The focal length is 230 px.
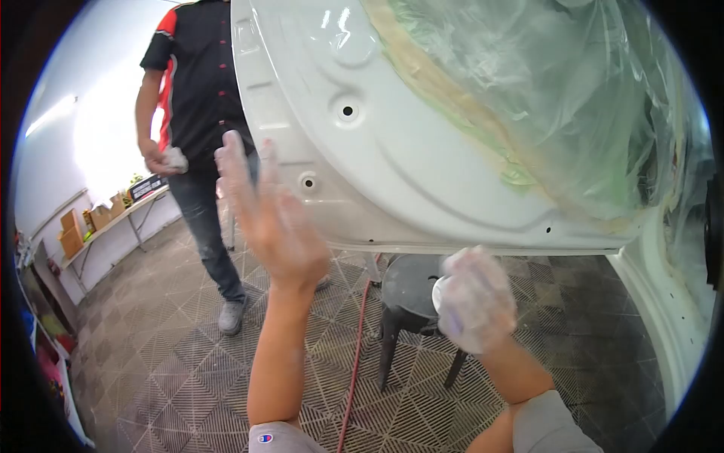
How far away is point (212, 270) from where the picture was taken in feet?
2.61

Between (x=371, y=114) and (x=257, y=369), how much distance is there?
32.1 centimetres

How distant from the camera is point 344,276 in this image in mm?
1253

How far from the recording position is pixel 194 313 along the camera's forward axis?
900 mm

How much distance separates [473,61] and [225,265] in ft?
3.13

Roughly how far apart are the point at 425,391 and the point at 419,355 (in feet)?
0.55

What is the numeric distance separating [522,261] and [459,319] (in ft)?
5.14

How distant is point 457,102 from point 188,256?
193.3 centimetres

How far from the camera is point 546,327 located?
865 millimetres

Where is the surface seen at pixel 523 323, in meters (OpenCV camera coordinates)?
(0.756, 0.460, 0.902)

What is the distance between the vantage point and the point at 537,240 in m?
0.24

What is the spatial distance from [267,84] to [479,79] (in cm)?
21.0

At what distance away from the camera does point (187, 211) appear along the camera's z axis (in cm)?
57.7

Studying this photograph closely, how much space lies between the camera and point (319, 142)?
193mm

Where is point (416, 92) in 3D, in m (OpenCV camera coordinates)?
(0.036, -0.112, 0.160)

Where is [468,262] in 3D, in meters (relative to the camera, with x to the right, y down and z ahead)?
(0.078, 0.025, 0.173)

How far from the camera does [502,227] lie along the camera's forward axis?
0.765ft

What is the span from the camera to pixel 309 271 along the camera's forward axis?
202 millimetres
